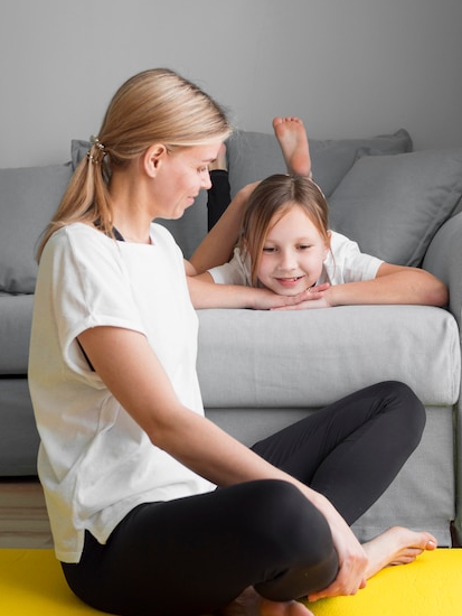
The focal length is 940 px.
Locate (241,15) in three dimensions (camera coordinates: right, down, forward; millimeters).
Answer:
(37, -1066, 3402)

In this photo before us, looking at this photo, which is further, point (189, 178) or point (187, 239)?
point (187, 239)

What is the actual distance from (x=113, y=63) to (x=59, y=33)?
0.77ft

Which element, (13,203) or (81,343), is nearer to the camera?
(81,343)

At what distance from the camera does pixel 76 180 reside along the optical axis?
1448 millimetres

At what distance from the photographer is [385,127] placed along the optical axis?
11.1ft

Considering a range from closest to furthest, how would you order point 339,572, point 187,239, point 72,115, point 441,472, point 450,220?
1. point 339,572
2. point 441,472
3. point 450,220
4. point 187,239
5. point 72,115

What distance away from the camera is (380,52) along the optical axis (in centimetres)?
334

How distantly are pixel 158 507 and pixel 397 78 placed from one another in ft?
7.97

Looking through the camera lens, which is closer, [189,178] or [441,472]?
[189,178]

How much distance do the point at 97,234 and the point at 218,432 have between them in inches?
14.0

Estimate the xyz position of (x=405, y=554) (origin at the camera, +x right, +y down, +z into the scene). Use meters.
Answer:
(0.30, 0.43, 1.63)

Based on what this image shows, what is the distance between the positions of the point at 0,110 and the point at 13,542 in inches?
83.2

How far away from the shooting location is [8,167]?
11.9 ft

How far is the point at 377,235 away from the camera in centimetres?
251

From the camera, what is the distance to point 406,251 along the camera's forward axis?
8.16 ft

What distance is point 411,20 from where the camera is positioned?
3300 mm

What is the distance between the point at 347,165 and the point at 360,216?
523mm

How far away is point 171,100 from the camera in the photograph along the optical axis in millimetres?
1426

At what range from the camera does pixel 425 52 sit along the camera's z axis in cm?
331

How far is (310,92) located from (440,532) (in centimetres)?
201

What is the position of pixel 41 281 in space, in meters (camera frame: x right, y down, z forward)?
(-0.28, -0.04, 1.37)

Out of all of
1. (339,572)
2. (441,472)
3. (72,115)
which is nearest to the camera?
(339,572)
